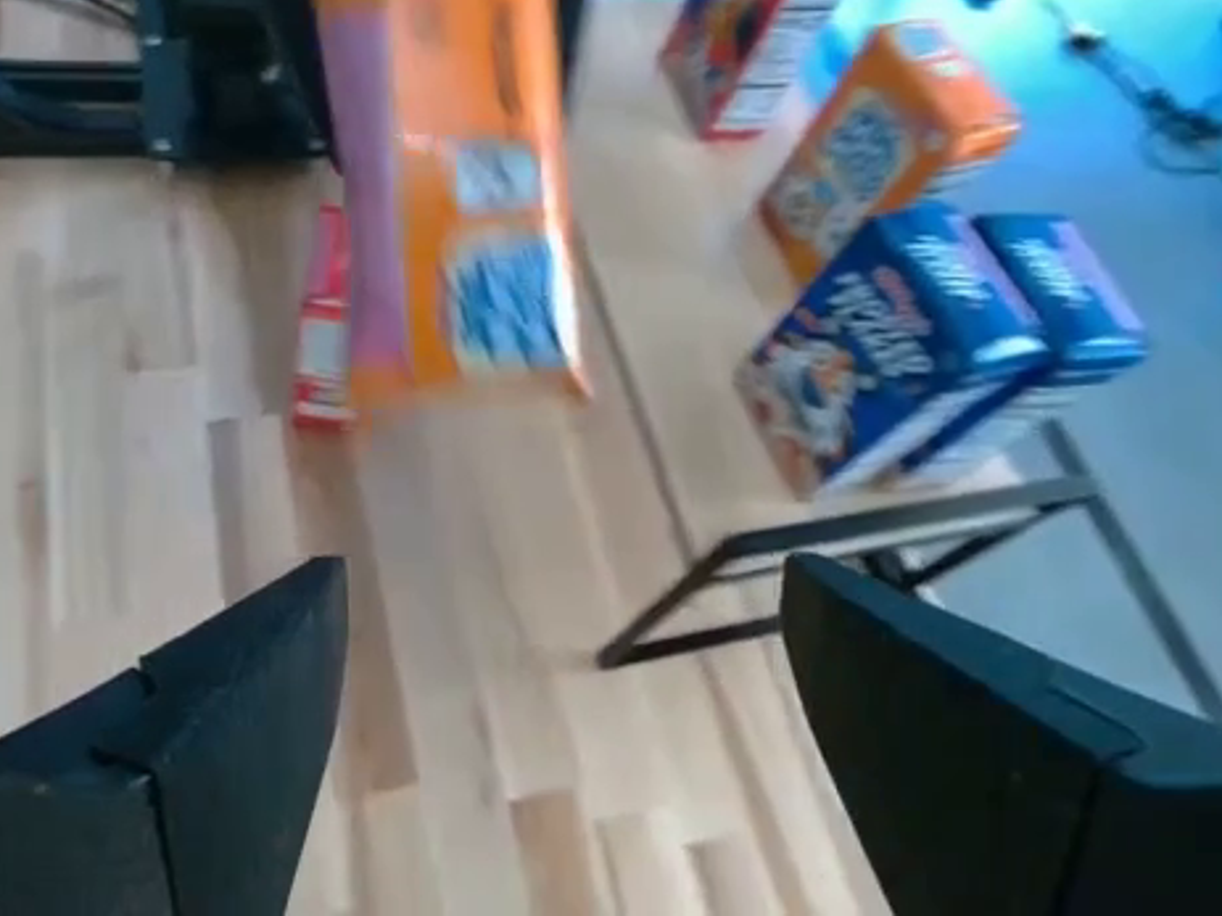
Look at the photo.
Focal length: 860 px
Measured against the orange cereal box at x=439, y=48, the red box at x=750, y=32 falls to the right in the image.
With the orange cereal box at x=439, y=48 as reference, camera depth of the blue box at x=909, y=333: farther.
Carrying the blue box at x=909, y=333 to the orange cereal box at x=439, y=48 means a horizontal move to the left in the frame.
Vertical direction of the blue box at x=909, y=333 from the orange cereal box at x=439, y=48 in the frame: down
